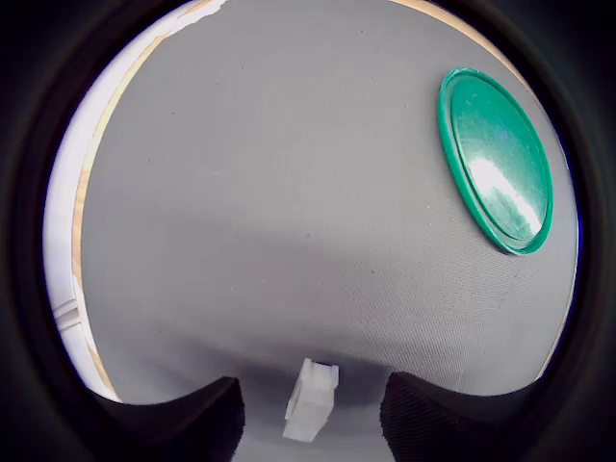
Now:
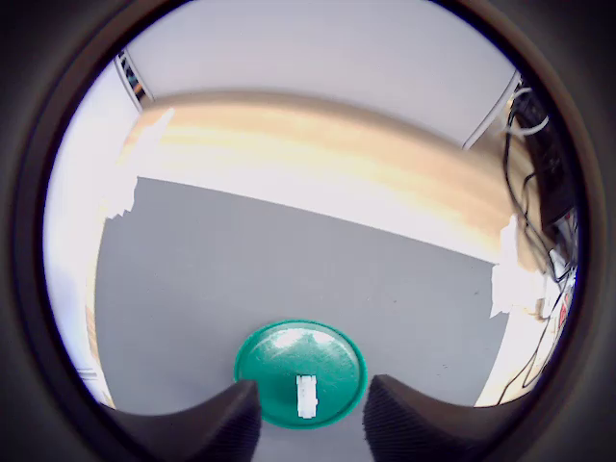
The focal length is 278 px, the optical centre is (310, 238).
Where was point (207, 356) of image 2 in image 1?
[378, 104]
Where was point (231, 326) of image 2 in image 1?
[414, 64]
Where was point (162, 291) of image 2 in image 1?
[274, 35]
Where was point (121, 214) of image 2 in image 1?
[194, 21]
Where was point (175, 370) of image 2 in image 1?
[285, 155]
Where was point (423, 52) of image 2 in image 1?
out of view
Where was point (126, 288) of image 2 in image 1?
[185, 64]
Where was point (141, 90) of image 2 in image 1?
out of view
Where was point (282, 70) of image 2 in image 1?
out of view
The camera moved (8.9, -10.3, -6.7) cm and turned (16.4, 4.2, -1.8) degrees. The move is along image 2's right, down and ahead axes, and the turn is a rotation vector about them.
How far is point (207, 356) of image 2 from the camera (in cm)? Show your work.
In image 1: (378, 104)
Lens distortion: too large to triangulate
Depth ≈ 15.7 cm
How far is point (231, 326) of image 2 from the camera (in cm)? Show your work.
In image 1: (414, 64)
Lens distortion: too large to triangulate
Depth ≈ 16.3 cm
